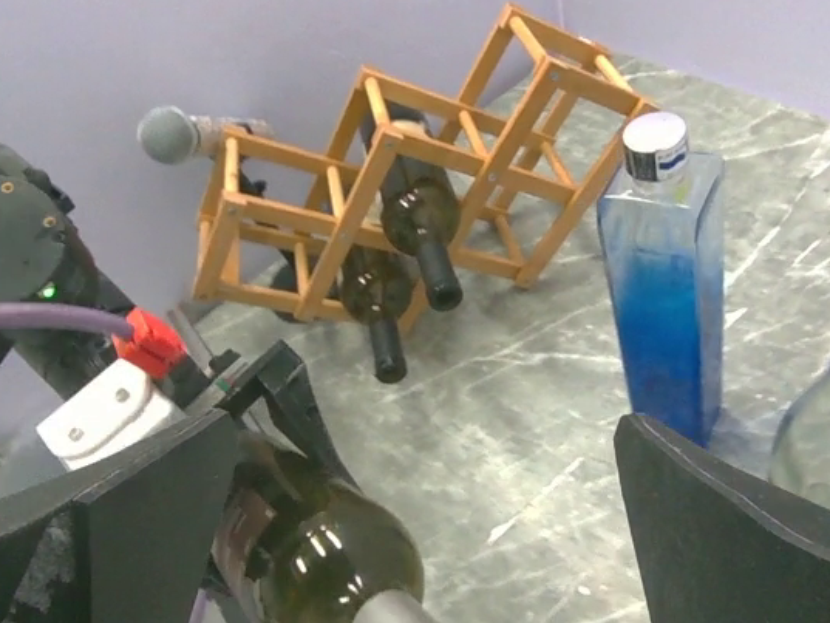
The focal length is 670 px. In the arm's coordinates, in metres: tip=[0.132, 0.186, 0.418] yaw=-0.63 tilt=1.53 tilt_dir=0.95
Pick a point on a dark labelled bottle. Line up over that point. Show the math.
Dark labelled bottle: at (317, 557)
Going straight down, the gripper lands: below the picture
Error right in the picture ≈ -0.083 m
Error up in the picture ≈ 0.016 m
Picture right, in the arm's axes = (cos(yaw), sin(yaw)) = (cos(-0.63), sin(-0.63)) = (0.808, -0.589)
Picture up, in the arm's axes = (-sin(yaw), cos(yaw)) = (0.589, 0.808)
Move = error right × picture right + error up × picture up = -0.083 × (0.808, -0.589) + 0.016 × (0.589, 0.808) = (-0.058, 0.062) m
New position = tip + move = (0.132, 0.186) + (-0.058, 0.062) = (0.074, 0.248) m
Distance to move = √((-0.058)² + 0.062²) = 0.085 m
Lined up already (within 0.02 m)? 0.085 ≥ 0.02, so no
